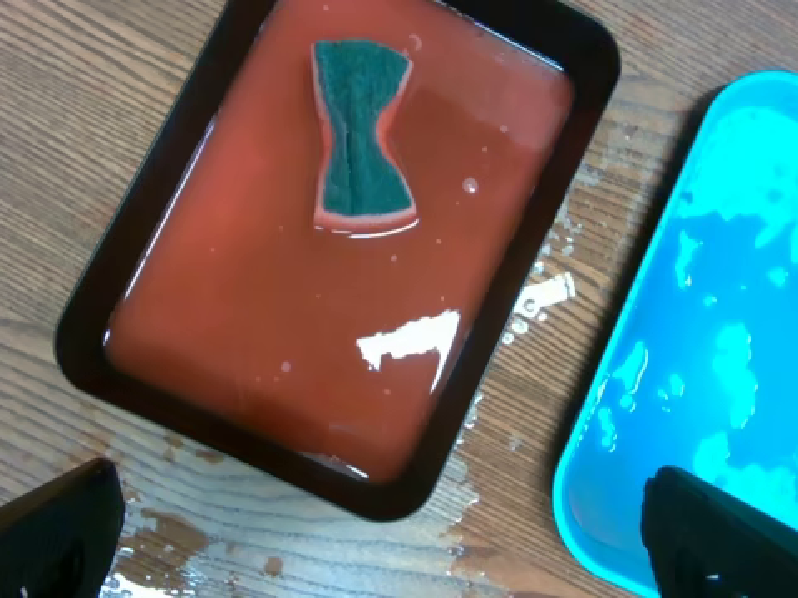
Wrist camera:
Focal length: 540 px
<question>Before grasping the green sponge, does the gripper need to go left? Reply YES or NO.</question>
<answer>YES</answer>
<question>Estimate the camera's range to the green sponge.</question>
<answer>10.5 in</answer>
